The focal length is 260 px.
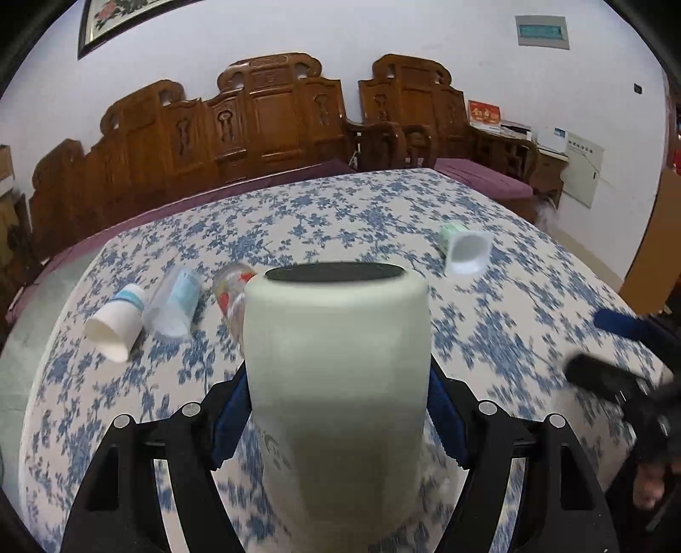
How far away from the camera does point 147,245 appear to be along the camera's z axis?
1.465 ft

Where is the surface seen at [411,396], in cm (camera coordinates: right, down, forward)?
(2.4, 3.6, 8.0)

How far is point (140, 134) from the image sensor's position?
0.847 meters

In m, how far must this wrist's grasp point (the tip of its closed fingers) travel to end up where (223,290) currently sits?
0.158

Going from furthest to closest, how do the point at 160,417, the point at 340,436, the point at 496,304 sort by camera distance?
the point at 496,304
the point at 160,417
the point at 340,436

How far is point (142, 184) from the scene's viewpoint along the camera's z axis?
962 mm

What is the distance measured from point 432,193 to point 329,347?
569 millimetres

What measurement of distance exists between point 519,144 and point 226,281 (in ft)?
4.777

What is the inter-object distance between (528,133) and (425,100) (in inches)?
31.39

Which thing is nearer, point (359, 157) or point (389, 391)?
point (389, 391)

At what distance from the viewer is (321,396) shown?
7.3 centimetres

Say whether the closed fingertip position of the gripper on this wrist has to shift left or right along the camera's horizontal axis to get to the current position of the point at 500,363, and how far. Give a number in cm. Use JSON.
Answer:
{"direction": "right", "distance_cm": 15.4}

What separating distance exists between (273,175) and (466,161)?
1.057m

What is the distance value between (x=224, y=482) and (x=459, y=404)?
0.582ft

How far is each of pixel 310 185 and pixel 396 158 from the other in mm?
325

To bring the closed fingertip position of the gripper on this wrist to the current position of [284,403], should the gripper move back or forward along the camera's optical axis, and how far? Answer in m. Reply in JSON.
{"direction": "back", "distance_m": 0.055}

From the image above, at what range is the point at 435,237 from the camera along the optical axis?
1.276 ft

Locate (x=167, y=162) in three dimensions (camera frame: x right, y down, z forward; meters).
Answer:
(-0.844, -0.623, 0.967)

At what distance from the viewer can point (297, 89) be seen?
3.279 feet

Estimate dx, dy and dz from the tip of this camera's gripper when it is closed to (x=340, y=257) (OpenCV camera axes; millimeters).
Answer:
(1, -78, 223)

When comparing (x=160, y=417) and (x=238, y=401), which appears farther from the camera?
(x=160, y=417)

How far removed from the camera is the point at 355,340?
7.2 cm

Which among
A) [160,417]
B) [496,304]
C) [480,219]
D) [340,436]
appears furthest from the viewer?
[480,219]

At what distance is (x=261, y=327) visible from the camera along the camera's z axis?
0.250 feet

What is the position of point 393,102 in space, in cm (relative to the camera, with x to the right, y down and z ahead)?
(28.7, -101.4, 113.5)

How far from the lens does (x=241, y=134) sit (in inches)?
40.50

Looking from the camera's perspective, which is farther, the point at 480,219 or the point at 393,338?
the point at 480,219
